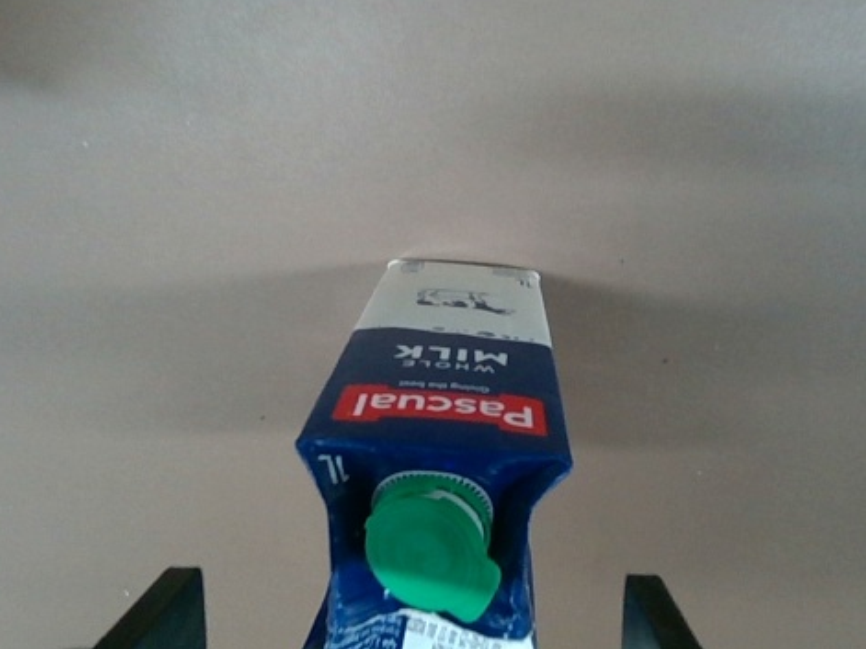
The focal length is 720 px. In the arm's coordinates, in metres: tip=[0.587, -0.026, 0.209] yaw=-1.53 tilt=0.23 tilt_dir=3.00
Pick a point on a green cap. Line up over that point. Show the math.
Green cap: pixel (427, 530)
Going straight down, the gripper lands at: (418, 591)
Gap right in the image ≈ 0.003 m
Gap up in the image ≈ 0.016 m
Image right, in the arm's axes = (cos(yaw), sin(yaw)) = (cos(-1.53), sin(-1.53)) = (0.041, -0.999)
Image up, in the arm's axes = (-sin(yaw), cos(yaw)) = (0.999, 0.041)
Move = gap right · image right + gap up · image up = 0.003 · (0.041, -0.999) + 0.016 · (0.999, 0.041) = (0.016, -0.002) m
New position = tip + move = (0.587, -0.026) + (0.016, -0.002) = (0.603, -0.028) m
Length of the move = √(0.016² + (-0.002)²) = 0.016 m
Lined up before moving (within 0.02 m)? 0.016 < 0.02, so yes
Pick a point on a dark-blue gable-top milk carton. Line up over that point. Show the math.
Dark-blue gable-top milk carton: pixel (431, 445)
Going straight down, the gripper lands at: (418, 591)
Gap right in the image ≈ 0.003 m
Gap up in the image ≈ 0.031 m
Image right, in the arm's axes = (cos(yaw), sin(yaw)) = (cos(-1.53), sin(-1.53)) = (0.041, -0.999)
Image up, in the arm's axes = (-sin(yaw), cos(yaw)) = (0.999, 0.041)
Move = gap right · image right + gap up · image up = 0.003 · (0.041, -0.999) + 0.031 · (0.999, 0.041) = (0.031, -0.002) m
New position = tip + move = (0.587, -0.026) + (0.031, -0.002) = (0.618, -0.028) m
Length of the move = √(0.031² + (-0.002)²) = 0.031 m
Lined up before moving (within 0.02 m)? 0.031 ≥ 0.02, so no
